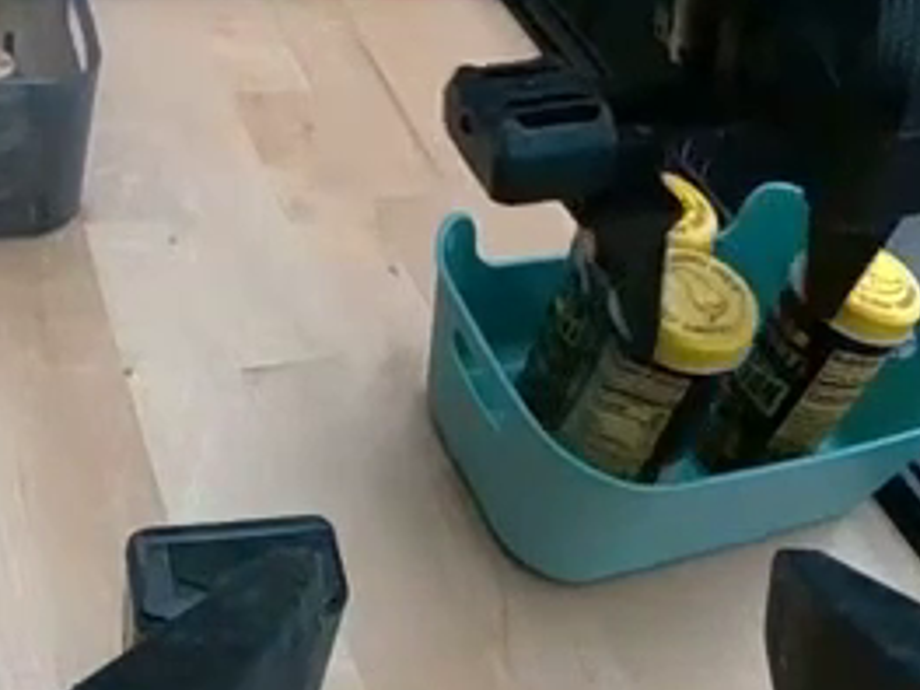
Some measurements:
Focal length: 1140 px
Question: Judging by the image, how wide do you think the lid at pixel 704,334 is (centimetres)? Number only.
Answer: 3.2

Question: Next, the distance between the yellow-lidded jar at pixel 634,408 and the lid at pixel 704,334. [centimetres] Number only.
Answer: 4.1

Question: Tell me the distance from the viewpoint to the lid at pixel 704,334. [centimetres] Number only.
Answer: 37.1

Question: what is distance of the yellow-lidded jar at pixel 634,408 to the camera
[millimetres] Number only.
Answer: 398

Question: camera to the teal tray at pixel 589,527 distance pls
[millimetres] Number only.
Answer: 394

